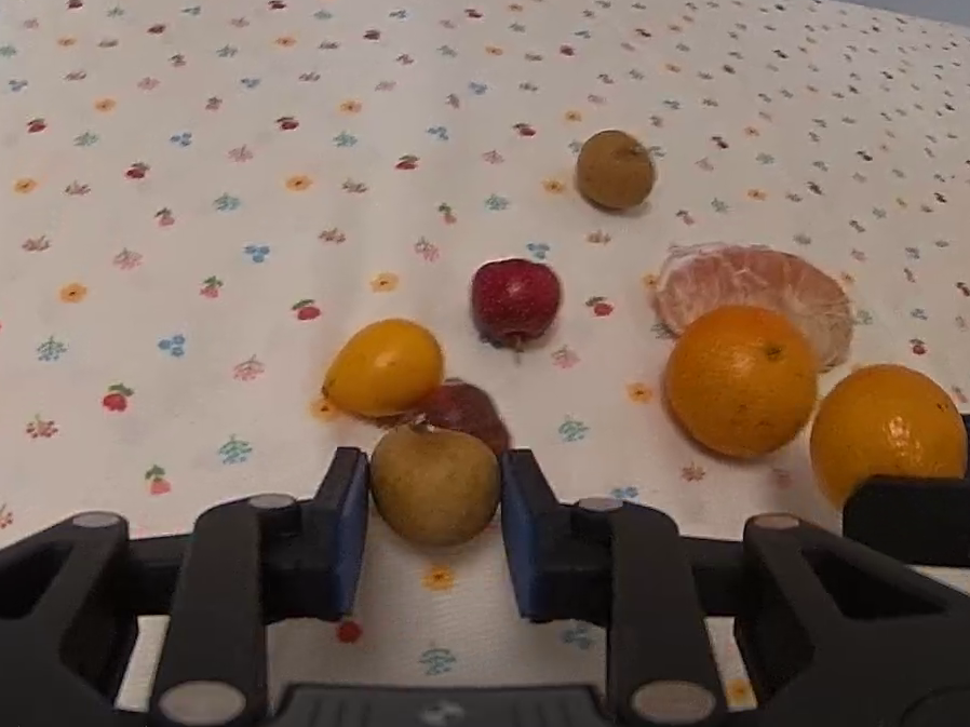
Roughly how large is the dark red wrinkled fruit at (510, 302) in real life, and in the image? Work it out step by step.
Real span ≈ 2.4 cm
Edge pixels: (471, 302), (560, 302)
Span in pixels = 560 - 471 = 89 px
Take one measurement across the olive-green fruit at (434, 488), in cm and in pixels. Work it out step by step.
Real span ≈ 2.3 cm
Edge pixels: (434, 429), (434, 547)
Span in pixels = 547 - 429 = 118 px
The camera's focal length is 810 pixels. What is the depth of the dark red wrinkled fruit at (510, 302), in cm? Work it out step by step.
Depth = focal length × real span / span in pixels = 810 × 2.4 / 89 = 21.8 cm
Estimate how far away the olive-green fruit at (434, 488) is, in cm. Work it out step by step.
Depth = focal length × real span / span in pixels = 810 × 2.3 / 118 = 15.8 cm
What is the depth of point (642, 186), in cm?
26.6
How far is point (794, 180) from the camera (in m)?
0.313
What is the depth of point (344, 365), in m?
0.190
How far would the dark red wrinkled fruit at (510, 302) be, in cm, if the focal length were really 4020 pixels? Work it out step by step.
Depth = focal length × real span / span in pixels = 4020 × 2.4 / 89 = 108.4 cm
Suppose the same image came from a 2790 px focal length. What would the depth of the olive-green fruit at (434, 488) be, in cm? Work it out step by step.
Depth = focal length × real span / span in pixels = 2790 × 2.3 / 118 = 54.4 cm
